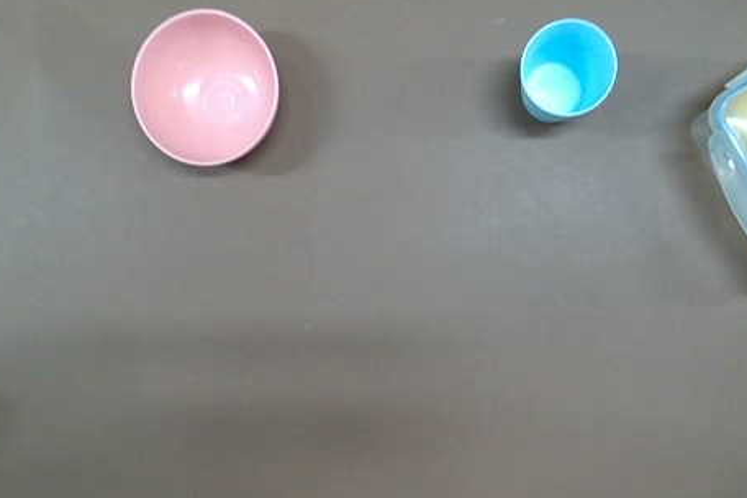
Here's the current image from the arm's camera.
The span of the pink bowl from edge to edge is 0.130 metres.
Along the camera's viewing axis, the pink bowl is 0.591 metres out.
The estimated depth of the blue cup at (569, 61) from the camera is 0.564 metres.
